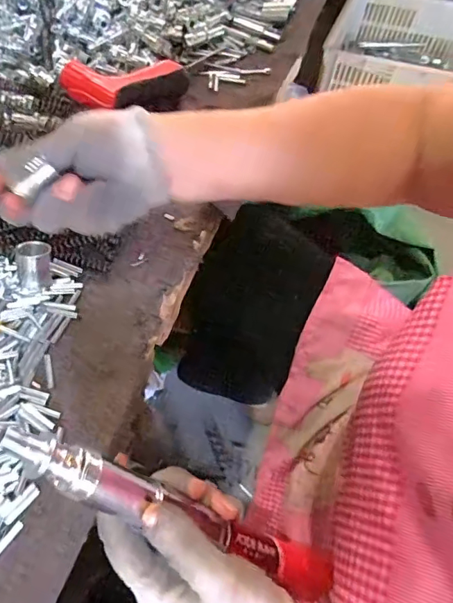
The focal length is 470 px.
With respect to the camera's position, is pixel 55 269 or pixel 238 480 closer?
pixel 55 269

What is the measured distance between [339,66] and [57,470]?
120.3 centimetres

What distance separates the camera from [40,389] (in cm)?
34.5

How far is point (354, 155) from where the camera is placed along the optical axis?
1.143ft

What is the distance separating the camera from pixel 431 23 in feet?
4.343

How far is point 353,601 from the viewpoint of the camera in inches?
10.53

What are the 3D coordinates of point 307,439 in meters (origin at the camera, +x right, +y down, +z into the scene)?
(0.080, 0.147, 0.540)

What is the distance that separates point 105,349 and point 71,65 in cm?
30.2

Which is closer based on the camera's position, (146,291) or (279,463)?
(146,291)

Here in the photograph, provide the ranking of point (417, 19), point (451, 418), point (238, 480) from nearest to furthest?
point (451, 418) < point (238, 480) < point (417, 19)

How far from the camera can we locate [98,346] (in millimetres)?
363

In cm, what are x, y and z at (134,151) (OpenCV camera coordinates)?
(-6.2, -9.8, 29.2)

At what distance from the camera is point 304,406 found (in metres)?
0.547

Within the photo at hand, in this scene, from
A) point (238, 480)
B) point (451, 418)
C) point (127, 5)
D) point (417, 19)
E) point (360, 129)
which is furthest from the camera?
point (417, 19)

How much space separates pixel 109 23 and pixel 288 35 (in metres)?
0.226

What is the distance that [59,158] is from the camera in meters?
0.296

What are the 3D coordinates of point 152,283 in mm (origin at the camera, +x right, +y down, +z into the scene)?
(-67, -16, 398)

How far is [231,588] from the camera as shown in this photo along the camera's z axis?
0.832 ft

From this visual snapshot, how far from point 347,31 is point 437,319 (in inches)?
52.10

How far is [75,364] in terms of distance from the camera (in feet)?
1.171

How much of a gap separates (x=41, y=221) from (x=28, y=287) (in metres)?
0.097

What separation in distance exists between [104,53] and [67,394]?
0.408 m
